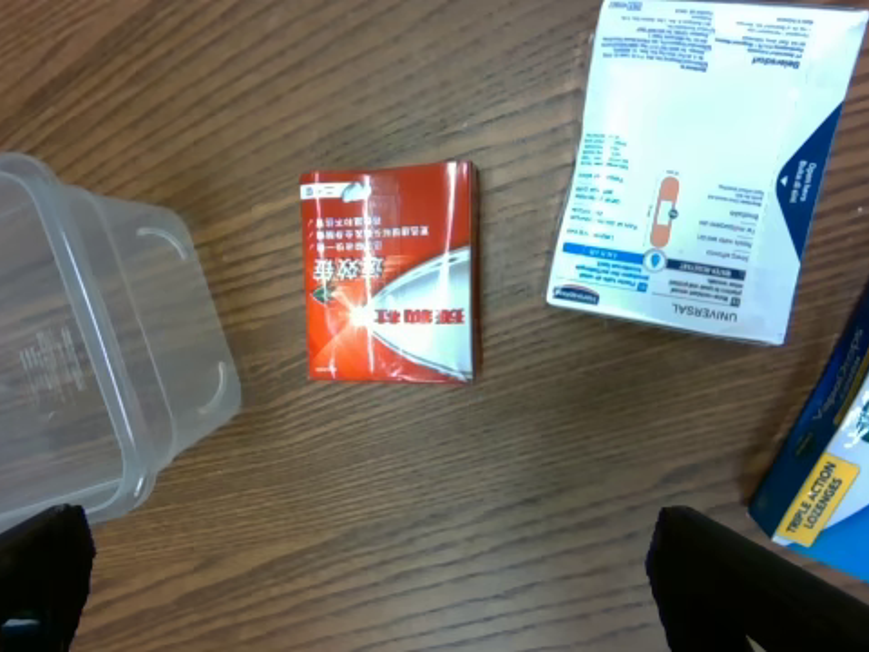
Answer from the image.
Straight-line range from the fingertips to the container at <11, 305>: 31.2 centimetres.
